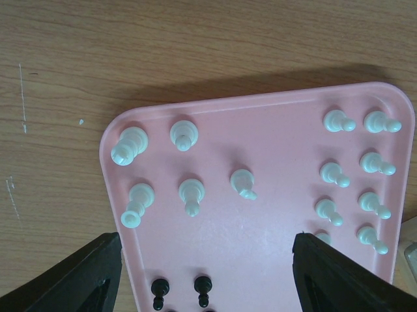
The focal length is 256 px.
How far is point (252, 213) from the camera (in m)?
0.205
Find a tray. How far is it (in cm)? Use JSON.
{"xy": [261, 247], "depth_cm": 21.5}
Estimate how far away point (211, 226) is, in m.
0.207
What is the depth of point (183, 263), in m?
0.216
